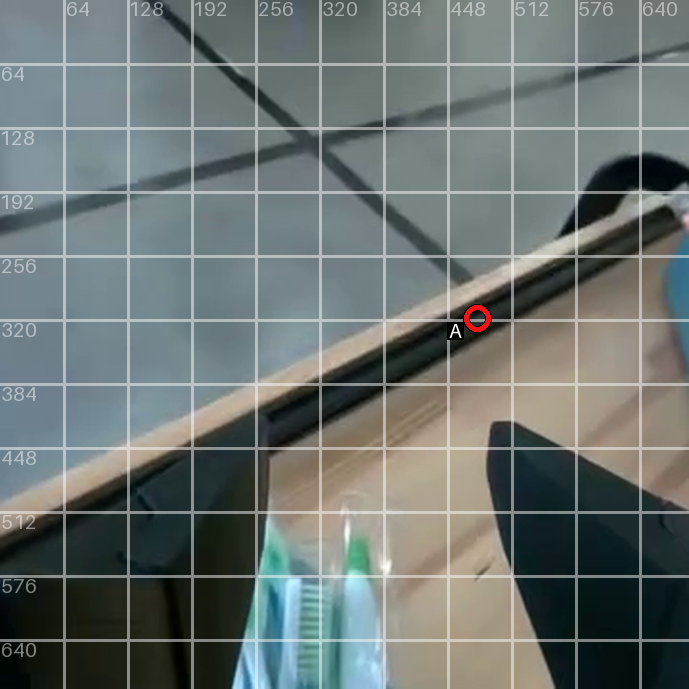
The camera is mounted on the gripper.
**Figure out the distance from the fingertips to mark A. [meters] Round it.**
0.31 m

